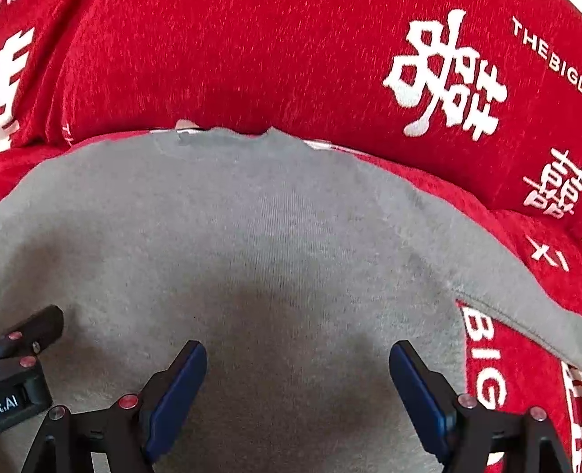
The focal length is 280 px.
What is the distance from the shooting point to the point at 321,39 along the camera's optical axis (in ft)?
0.88

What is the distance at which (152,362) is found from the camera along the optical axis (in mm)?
121

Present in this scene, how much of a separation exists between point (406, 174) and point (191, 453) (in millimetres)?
381

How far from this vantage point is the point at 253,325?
146 millimetres

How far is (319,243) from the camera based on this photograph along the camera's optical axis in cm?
20.2

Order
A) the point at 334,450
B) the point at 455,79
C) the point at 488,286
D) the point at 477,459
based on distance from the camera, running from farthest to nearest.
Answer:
the point at 455,79 > the point at 488,286 > the point at 334,450 > the point at 477,459

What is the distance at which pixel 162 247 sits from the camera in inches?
7.05

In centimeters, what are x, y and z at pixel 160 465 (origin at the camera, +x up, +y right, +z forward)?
(-10.3, -6.3, 8.5)

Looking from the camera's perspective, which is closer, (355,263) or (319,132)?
(355,263)

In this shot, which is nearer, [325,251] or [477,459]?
[477,459]

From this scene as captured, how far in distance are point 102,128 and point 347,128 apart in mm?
381

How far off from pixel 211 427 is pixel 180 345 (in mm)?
47

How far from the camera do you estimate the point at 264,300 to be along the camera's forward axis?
6.27 inches

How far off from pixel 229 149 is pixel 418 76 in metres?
0.25

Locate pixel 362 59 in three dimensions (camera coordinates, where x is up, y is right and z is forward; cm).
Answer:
(21.5, 8.3, 27.6)

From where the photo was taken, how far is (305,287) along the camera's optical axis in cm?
17.0

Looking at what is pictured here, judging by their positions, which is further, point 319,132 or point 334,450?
point 319,132

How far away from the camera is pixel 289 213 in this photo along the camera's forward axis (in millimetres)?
224

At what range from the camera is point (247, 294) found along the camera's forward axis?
0.527 feet

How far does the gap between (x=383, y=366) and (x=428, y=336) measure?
0.04 metres

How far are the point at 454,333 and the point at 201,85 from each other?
37.1 cm

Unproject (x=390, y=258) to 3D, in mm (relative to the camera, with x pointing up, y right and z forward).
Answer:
(-16, 75, 199)

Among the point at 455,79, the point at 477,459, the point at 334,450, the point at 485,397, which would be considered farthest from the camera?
the point at 455,79
